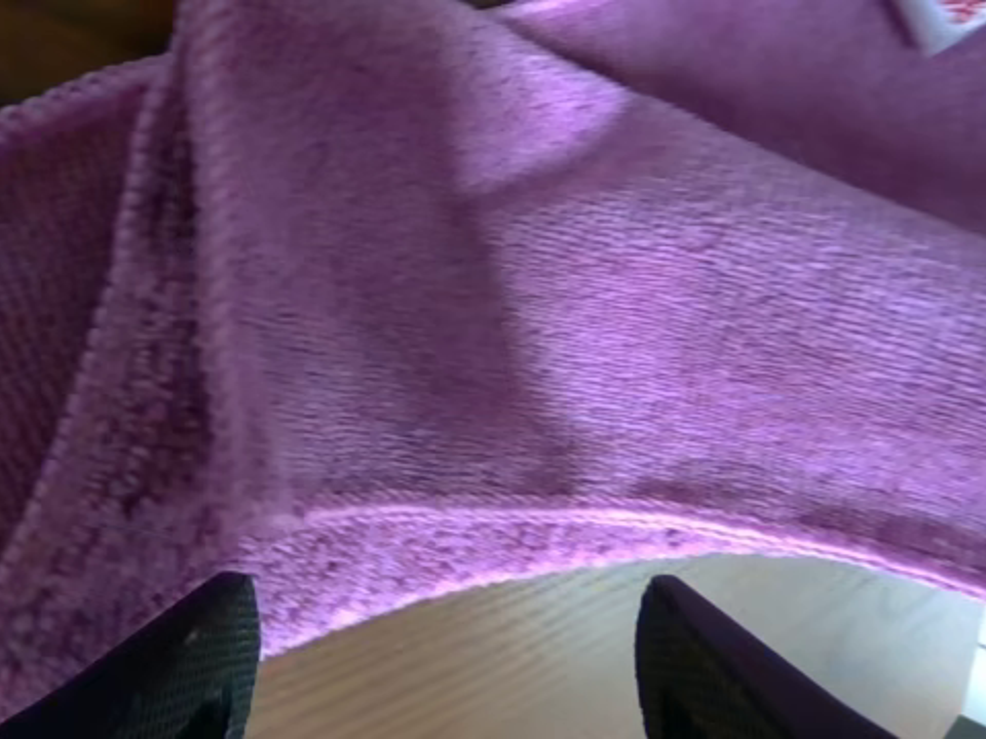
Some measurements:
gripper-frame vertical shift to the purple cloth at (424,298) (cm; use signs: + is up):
3.6
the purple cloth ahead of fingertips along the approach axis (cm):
2.9
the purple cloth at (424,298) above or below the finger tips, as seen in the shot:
above
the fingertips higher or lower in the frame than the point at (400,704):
higher
